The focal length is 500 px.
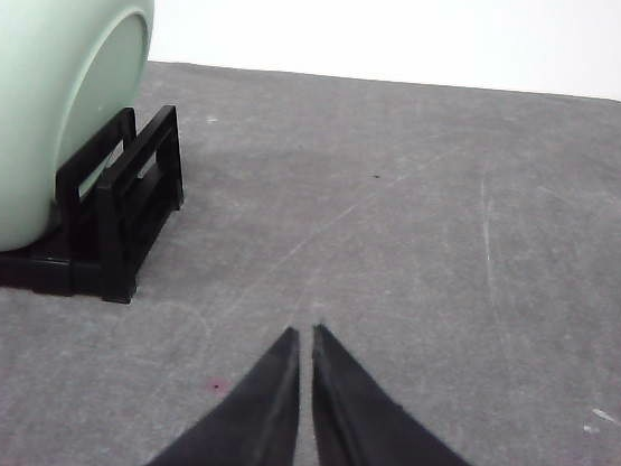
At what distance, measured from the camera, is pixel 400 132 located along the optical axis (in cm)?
53.9

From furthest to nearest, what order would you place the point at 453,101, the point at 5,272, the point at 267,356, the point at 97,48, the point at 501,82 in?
the point at 501,82, the point at 453,101, the point at 5,272, the point at 97,48, the point at 267,356

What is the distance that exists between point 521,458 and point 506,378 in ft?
0.15

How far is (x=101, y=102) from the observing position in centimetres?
29.5

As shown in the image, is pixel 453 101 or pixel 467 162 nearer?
pixel 467 162

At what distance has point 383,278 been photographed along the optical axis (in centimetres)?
33.2

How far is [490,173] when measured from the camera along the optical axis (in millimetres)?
472

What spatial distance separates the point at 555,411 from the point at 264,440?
0.23 m

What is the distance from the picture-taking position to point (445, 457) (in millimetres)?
73

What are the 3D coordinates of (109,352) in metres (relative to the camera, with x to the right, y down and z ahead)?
(-0.104, 0.062, 0.264)

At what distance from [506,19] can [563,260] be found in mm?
405

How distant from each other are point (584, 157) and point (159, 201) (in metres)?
0.42

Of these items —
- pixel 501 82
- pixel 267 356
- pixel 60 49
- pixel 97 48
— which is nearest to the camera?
pixel 267 356

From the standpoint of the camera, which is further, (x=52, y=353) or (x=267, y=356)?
(x=52, y=353)

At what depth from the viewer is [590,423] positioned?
250 mm

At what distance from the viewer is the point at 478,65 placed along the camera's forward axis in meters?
0.67

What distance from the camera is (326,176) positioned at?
0.45 m

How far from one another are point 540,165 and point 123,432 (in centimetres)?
43.5

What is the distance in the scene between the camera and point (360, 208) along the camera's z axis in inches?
15.86

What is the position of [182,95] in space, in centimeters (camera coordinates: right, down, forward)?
(-14.7, -15.9, 58.1)

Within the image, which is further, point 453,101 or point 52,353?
point 453,101

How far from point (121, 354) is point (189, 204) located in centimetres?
15.2

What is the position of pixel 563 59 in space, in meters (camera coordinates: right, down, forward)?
(0.330, -0.226, 0.663)
